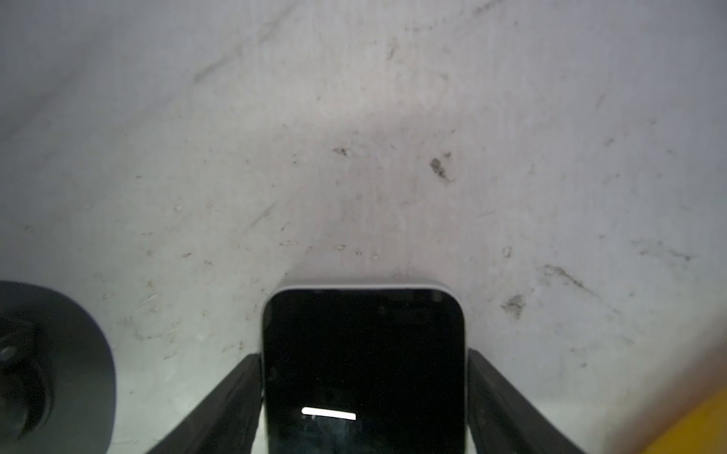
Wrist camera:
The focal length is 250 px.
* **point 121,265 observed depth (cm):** 9.7
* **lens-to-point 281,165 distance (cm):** 9.5
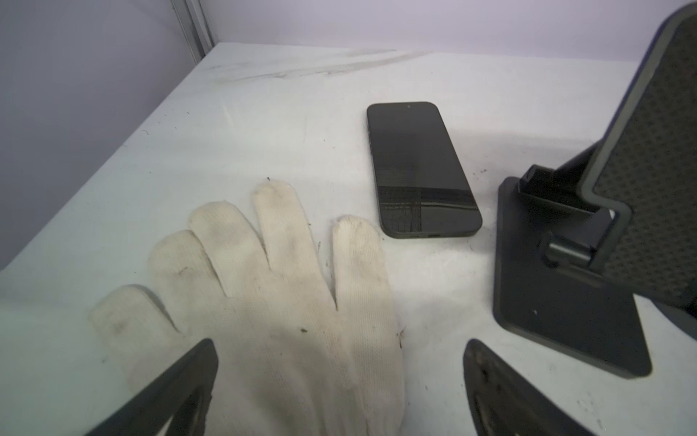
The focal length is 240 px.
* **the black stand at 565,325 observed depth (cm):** 13.1
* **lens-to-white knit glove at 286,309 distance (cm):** 13.5
